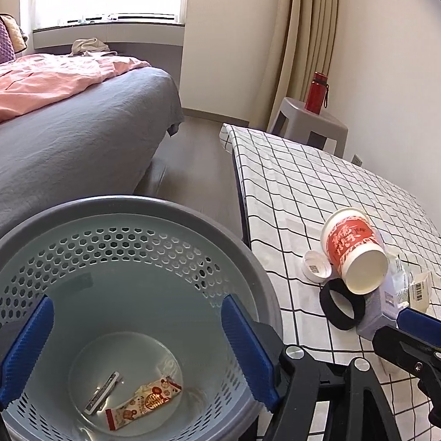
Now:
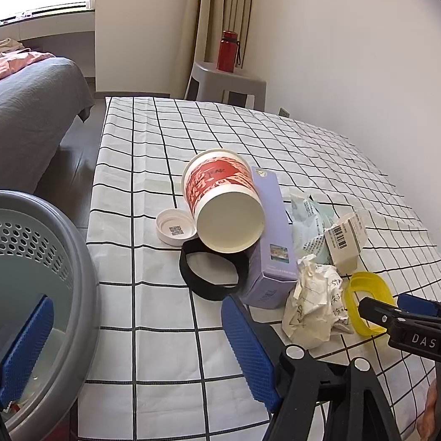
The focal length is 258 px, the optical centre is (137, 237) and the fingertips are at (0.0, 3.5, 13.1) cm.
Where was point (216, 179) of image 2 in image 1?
[362, 236]
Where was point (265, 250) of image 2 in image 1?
[382, 295]
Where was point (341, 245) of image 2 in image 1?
[418, 298]
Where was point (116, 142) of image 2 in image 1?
[254, 175]
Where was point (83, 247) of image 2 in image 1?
[264, 273]
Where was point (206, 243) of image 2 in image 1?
[347, 285]
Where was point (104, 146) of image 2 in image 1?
[248, 178]
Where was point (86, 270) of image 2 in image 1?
[273, 294]
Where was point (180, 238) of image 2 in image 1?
[320, 276]
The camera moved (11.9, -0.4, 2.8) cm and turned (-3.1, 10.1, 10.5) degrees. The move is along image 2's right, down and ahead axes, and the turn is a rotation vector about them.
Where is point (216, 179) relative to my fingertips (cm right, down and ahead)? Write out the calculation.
Same point in image 1: (362, 236)
Lens distortion: too large to triangulate
Estimated depth ~ 18.2 cm
Right of the camera ~ 5.9 cm
Down from the camera ~ -4.3 cm
From the fingertips = (right, down, depth) - fingertips = (5.9, -4.3, 18.2) - (0.0, 3.5, 13.1) = (5.9, -7.8, 5.1) cm
Between the fingers? no
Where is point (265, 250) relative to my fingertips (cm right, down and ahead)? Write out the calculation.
Same point in image 1: (382, 295)
Lens distortion: too large to triangulate
Estimated depth ~ 17.4 cm
Right of the camera ~ 9.4 cm
Down from the camera ~ 0.9 cm
From the fingertips = (right, down, depth) - fingertips = (9.4, 0.9, 17.4) - (0.0, 3.5, 13.1) = (9.4, -2.6, 4.3) cm
Between the fingers? no
